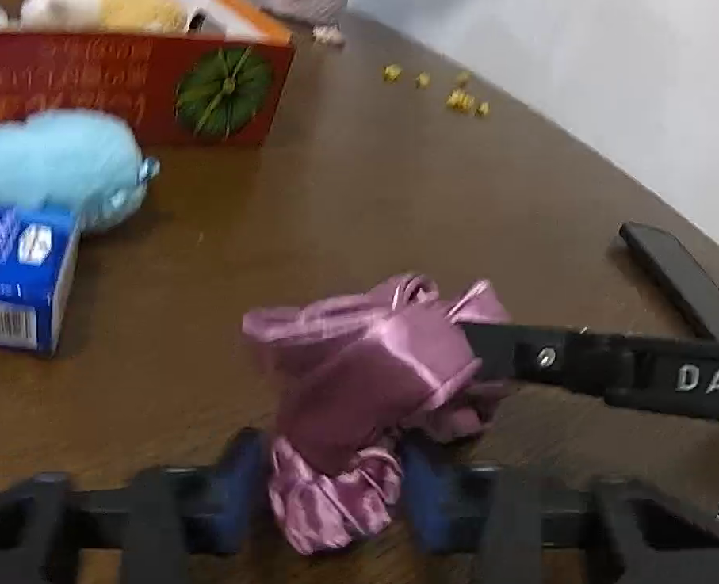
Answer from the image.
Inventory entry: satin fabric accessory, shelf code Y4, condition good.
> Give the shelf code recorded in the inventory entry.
Y4
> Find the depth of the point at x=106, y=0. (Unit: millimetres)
Approximately 373 mm.
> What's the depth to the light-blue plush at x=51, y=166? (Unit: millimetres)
Around 208 mm.
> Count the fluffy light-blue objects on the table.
Just one.
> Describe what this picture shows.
A brown tabletop holds a shiny mauve satin item near dark gripper jaws, along with a fluffy light-blue object, a blue box, a red box, small yellow pieces and some black items.
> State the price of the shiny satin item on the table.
Can't tell from the photo.
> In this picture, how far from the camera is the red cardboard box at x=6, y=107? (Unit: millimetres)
Depth: 239 mm.
